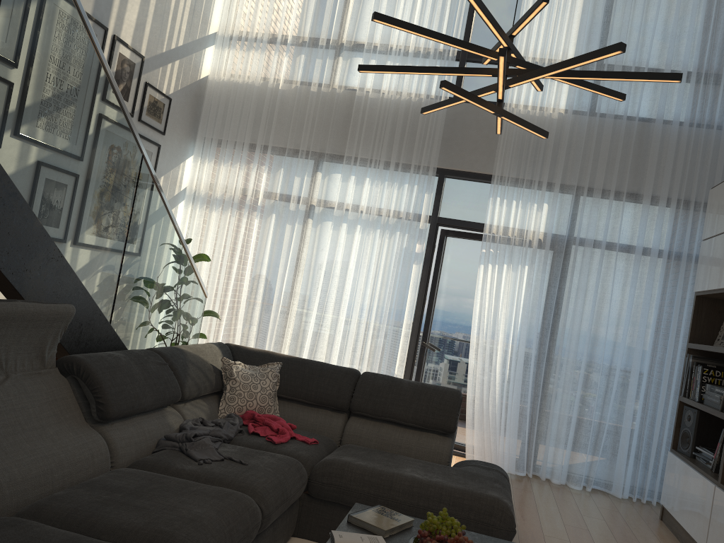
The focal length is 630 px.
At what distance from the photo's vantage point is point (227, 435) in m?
3.11

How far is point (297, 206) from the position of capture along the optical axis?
5829mm

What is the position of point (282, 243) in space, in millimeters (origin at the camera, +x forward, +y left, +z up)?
(5800, 736, 258)

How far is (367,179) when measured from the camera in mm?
5732

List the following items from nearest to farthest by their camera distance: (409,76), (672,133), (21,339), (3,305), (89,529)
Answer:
(89,529), (3,305), (21,339), (672,133), (409,76)

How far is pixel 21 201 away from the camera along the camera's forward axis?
2.45m

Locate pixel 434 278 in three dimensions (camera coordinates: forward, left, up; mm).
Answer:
(5844, -675, -63)

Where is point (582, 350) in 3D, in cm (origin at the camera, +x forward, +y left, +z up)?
(512, -181, -64)

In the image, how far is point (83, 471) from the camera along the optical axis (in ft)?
7.82

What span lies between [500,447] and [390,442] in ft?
5.62

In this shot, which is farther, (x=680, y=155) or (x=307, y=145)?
(x=307, y=145)

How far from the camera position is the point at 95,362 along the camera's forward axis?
2.72 meters

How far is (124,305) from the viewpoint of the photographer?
333 cm

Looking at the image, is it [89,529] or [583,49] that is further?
[583,49]

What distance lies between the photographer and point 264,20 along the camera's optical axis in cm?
590

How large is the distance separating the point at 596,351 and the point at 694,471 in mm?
1262

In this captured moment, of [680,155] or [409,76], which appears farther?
[409,76]

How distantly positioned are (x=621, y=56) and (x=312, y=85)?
2664 mm

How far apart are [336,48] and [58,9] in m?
3.51

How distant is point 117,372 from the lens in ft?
9.14

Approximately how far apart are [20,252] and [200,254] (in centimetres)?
308

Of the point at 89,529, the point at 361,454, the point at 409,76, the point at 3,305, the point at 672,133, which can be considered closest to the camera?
the point at 89,529

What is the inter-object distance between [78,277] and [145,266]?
0.62m
